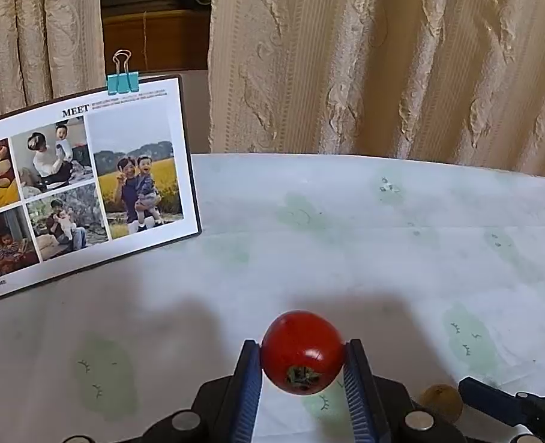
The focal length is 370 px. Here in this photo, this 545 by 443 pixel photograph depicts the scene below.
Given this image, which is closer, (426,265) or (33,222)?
(33,222)

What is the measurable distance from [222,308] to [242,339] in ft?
0.108

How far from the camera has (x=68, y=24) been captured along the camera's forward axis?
427 mm

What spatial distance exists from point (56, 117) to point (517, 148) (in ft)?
2.934

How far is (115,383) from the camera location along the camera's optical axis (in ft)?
0.697

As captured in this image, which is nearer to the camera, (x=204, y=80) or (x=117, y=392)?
(x=117, y=392)

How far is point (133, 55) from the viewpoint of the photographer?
579 mm

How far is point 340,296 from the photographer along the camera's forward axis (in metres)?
0.288

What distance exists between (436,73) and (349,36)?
256mm

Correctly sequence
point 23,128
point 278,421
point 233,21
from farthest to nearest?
1. point 233,21
2. point 23,128
3. point 278,421

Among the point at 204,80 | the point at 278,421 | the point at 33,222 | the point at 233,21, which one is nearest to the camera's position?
the point at 278,421

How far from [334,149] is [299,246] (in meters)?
0.323

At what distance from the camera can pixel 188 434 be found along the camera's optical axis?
69 millimetres

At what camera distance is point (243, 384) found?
3.58 inches

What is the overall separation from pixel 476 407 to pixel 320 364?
0.154 m

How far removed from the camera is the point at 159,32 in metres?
0.567

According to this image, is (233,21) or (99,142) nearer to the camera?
(99,142)

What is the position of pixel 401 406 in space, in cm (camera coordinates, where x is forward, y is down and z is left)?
(7.8, 4.5, -3.1)

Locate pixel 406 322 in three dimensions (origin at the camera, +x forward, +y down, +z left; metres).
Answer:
(0.268, 0.078, -0.105)

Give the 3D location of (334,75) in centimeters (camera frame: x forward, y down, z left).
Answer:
(52.9, -22.5, -9.1)

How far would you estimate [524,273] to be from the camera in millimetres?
323

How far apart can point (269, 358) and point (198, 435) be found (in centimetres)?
4.6

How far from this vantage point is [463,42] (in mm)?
572
